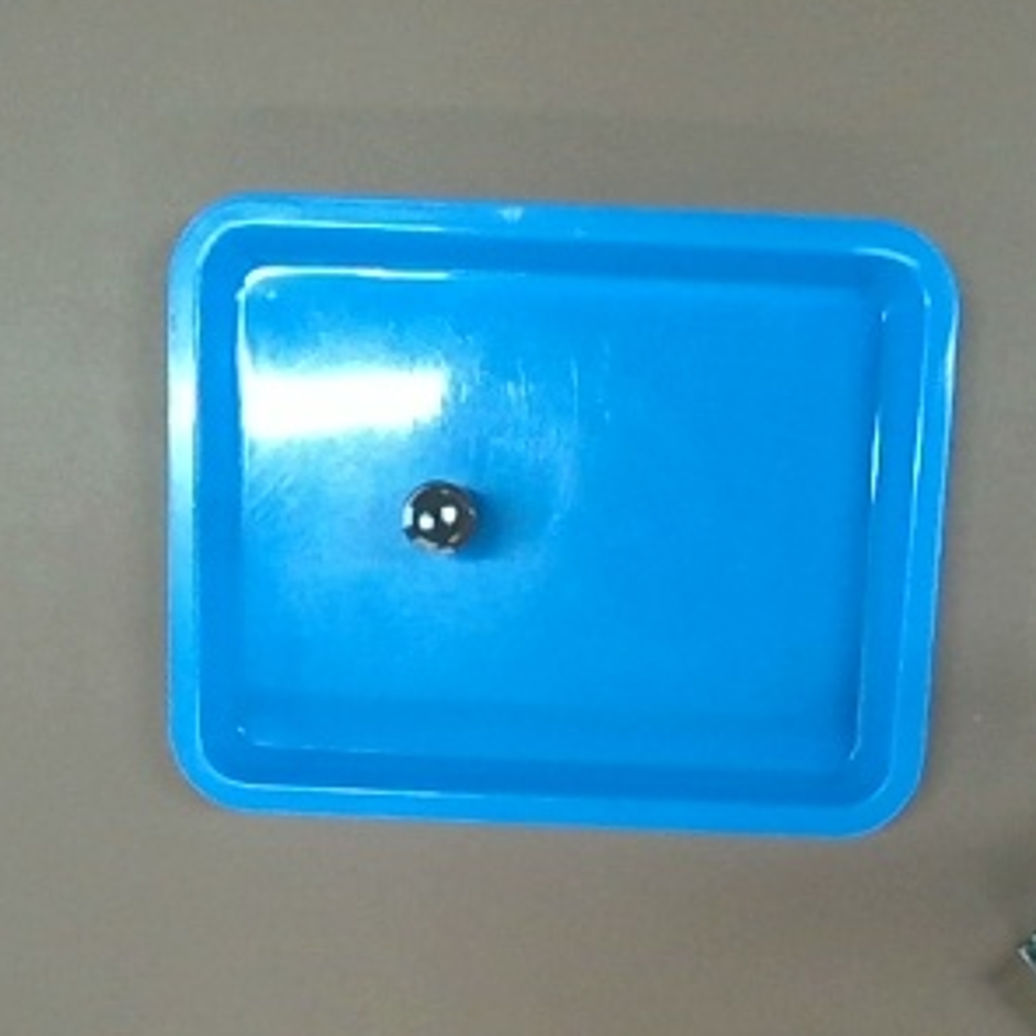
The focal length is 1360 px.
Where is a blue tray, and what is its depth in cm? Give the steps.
Location: (687, 414)
Edges: (171, 497), (940, 532)
Apparent size = sqrt((940 - 171)^2 + (532 - 497)^2) = 770 px
Real size ≈ 33.2 cm
Depth = focal length * real size / apparent size = 1360 * 33.2 / 770 = 58.6 cm
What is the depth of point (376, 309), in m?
0.595
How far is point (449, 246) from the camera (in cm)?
57.4
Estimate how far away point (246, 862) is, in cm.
63.7
